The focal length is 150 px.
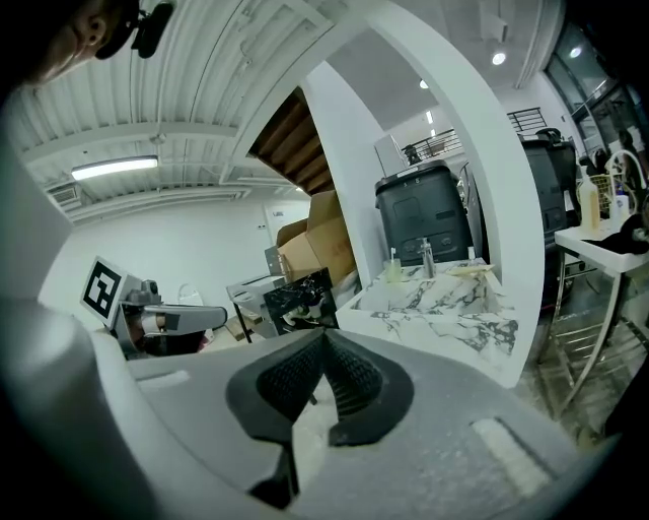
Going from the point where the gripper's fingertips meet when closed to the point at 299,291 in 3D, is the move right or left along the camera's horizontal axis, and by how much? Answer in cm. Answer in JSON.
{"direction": "left", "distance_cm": 13.8}

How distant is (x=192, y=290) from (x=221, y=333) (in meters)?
1.018

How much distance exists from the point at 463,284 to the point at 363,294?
386 millimetres

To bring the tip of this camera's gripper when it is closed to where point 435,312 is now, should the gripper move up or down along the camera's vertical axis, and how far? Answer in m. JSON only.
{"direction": "down", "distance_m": 0.168}

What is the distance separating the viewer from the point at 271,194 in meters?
3.710

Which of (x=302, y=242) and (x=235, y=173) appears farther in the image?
(x=235, y=173)

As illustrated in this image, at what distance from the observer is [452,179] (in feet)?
2.284

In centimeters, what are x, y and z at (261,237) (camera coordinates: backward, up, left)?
(-345.3, 47.9, 151.6)

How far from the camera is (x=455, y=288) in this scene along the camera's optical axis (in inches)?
18.47

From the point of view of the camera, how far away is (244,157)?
1971 mm

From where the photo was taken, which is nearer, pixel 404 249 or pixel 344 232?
pixel 404 249

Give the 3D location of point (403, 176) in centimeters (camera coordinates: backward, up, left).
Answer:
(-77.8, 47.4, -45.6)

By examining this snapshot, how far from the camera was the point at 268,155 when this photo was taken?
2156 mm

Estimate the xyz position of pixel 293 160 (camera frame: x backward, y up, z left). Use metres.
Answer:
(-2.206, 1.554, 0.508)

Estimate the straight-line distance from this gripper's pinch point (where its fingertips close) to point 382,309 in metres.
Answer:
0.597

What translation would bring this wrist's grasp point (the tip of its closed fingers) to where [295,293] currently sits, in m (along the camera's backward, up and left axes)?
(-0.725, -0.145, 0.157)

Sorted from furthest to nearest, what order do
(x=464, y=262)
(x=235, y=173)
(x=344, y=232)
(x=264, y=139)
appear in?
(x=235, y=173)
(x=264, y=139)
(x=344, y=232)
(x=464, y=262)

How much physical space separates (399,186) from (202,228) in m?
3.459

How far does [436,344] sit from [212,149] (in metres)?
3.101

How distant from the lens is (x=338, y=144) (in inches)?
41.65

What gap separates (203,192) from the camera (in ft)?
7.982

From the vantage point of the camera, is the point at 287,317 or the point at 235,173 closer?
the point at 287,317

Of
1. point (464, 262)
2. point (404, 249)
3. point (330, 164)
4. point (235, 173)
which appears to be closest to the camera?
point (464, 262)

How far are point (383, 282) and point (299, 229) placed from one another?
3.065 feet

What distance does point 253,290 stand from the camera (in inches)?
33.21

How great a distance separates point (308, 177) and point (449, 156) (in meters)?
4.447

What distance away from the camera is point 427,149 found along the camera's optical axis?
12.268 ft
